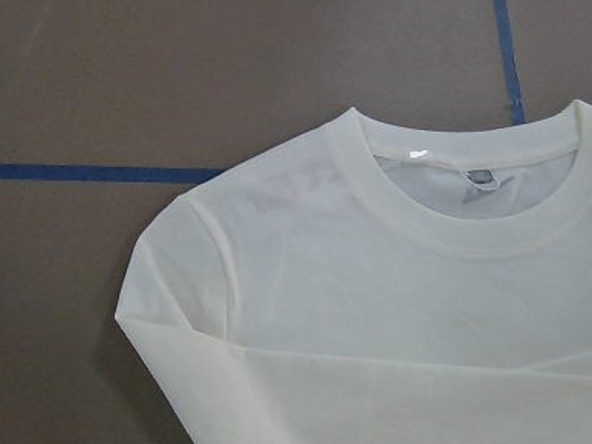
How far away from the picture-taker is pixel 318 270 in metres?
0.34

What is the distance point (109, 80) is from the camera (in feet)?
1.20

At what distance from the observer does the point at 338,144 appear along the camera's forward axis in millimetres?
363

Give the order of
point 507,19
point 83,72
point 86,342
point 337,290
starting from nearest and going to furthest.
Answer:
1. point 86,342
2. point 337,290
3. point 83,72
4. point 507,19

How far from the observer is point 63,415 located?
0.995 feet

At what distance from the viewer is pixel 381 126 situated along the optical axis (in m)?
0.37

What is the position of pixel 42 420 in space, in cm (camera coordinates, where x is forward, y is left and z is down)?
(30.2, 11.1, 8.7)

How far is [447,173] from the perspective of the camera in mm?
366

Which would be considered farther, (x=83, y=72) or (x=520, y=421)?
(x=83, y=72)

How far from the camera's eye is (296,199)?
349 millimetres

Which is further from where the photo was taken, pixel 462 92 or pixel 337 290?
pixel 462 92

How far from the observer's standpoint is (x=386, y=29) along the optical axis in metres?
0.39

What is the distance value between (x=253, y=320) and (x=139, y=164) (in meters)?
0.10

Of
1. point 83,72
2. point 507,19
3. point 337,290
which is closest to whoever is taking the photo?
point 337,290

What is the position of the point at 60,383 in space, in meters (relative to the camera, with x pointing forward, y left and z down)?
(0.308, 0.105, 0.072)

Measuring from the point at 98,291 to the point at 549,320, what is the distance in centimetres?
21.7

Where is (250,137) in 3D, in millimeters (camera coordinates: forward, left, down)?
(362, 23, -43)

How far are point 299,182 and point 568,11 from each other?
18.6cm

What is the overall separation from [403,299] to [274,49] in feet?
0.48

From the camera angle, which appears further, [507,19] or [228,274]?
[507,19]

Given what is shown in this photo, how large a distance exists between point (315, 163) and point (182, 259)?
82 millimetres

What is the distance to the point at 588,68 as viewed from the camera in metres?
0.40

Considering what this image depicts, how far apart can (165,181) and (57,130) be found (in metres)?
0.06
